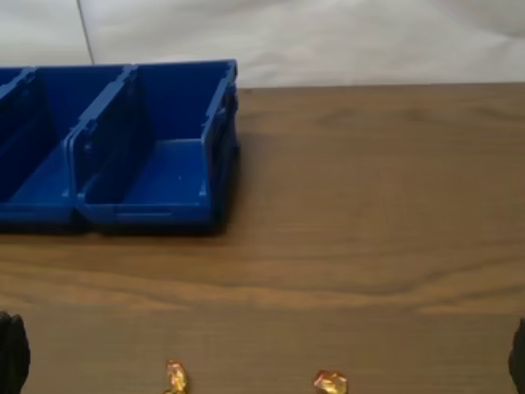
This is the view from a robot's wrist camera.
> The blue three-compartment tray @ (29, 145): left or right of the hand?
Left
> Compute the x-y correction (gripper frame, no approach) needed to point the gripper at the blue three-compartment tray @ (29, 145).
Left: 22.9 cm, down: 14.0 cm
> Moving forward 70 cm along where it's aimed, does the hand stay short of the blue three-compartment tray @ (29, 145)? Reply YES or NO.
NO
